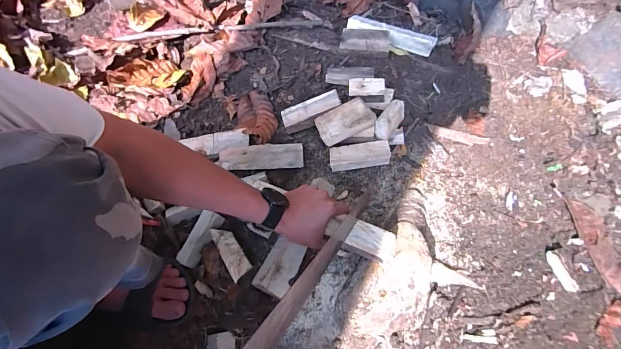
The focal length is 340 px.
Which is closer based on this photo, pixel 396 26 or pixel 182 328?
pixel 182 328

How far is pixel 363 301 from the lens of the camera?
0.49 meters

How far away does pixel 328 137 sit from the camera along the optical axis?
0.61 metres

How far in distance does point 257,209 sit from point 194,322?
0.22 metres

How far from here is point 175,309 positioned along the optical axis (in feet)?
1.67

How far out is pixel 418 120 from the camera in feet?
2.17

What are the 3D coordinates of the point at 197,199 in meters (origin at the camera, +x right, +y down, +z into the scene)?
(-0.144, 0.032, 0.422)

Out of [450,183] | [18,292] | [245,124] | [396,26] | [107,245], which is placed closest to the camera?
[18,292]

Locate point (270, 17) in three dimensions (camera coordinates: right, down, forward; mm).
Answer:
(-94, -360, 778)

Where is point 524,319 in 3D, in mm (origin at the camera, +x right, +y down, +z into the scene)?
(320, 219, 512)

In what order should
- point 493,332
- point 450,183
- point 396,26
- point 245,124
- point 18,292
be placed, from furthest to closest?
point 396,26
point 245,124
point 450,183
point 493,332
point 18,292

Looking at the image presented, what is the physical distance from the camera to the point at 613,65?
62.0cm

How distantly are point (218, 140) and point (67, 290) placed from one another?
489 mm

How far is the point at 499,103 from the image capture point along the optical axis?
66.1cm

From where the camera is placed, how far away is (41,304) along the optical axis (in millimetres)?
175

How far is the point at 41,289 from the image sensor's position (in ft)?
0.56

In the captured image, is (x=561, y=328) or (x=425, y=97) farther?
(x=425, y=97)

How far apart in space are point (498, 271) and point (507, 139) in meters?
0.25

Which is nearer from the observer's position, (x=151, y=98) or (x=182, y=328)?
(x=182, y=328)

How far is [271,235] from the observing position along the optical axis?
582 millimetres

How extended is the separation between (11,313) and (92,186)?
0.247 feet

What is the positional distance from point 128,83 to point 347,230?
1.851ft

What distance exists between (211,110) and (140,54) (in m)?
0.22
